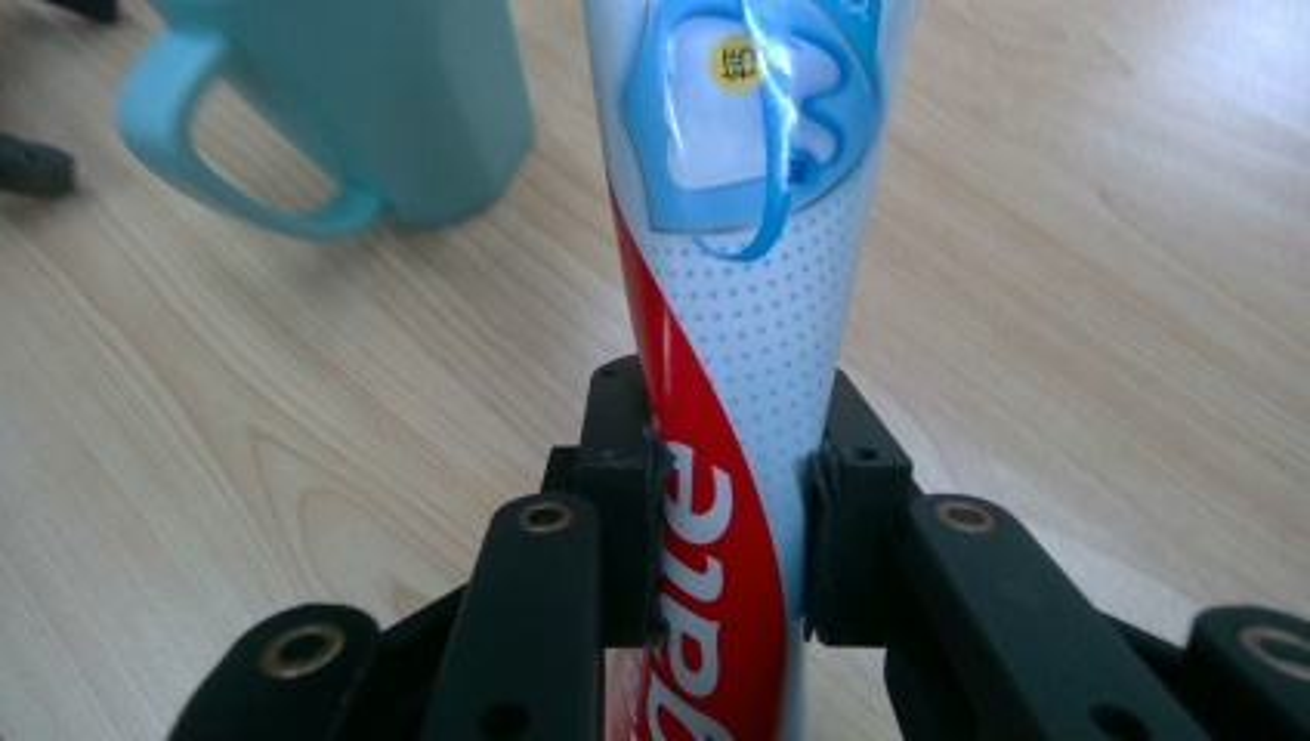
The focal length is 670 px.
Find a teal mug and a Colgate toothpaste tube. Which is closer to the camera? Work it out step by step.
Teal mug: at (378, 81), depth ≈ 16.1 cm
Colgate toothpaste tube: at (743, 84), depth ≈ 6.5 cm
Depths: 6.5 < 16.1
Closer: Colgate toothpaste tube
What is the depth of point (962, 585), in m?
0.060
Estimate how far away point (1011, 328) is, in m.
0.199
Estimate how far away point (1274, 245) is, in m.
0.199
